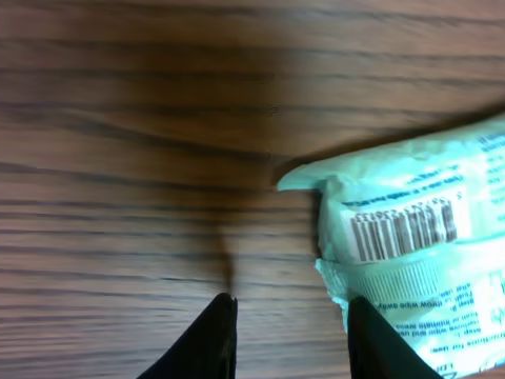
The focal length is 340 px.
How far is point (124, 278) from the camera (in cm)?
9.7
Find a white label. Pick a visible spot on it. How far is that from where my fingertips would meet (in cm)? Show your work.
Where the fingertips would meet: at (302, 313), depth ≈ 9.5 cm
White label: at (398, 230), depth ≈ 10.2 cm
Forward = object depth - fingertip depth = 10.2 - 9.5 = 0.7 cm
Right of the fingertips ≈ 2.9 cm
Down from the fingertips ≈ -2.2 cm
Distance = √(forward² + right² + down²) = √(0.7² + 2.9² + (-2.2)²) = 3.7 cm
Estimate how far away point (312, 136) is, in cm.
9.2
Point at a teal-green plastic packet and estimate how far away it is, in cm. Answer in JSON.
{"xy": [480, 230], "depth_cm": 10.7}
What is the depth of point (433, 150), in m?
0.097
